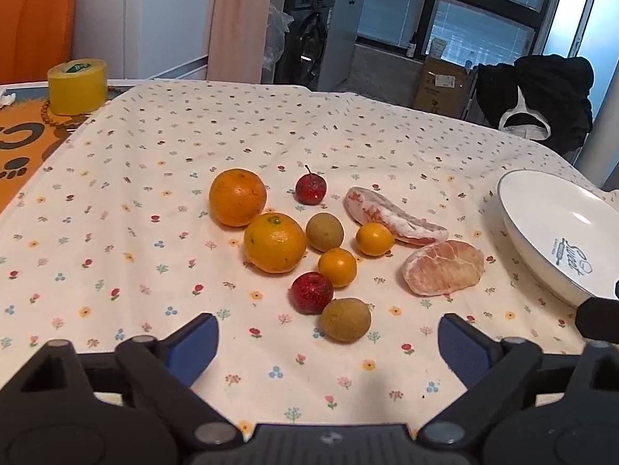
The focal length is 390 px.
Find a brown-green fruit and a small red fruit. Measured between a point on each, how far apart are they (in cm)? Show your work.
Brown-green fruit: at (347, 319), depth ≈ 21.1 cm
Small red fruit: at (312, 291), depth ≈ 22.5 cm
Difference in the image plane ≈ 2.4 cm
Depth difference = 22.5 − 21.1 = 1.4 cm
Total distance = √(difference in the image plane² + depth difference²) = √(2.4² + 1.4²) = 2.8 cm
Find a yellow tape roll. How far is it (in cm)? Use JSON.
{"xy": [78, 82], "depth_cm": 36.3}
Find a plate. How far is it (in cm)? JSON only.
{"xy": [571, 238], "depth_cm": 35.1}
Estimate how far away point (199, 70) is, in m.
1.093
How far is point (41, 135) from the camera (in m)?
0.335
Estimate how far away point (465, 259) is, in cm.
27.6
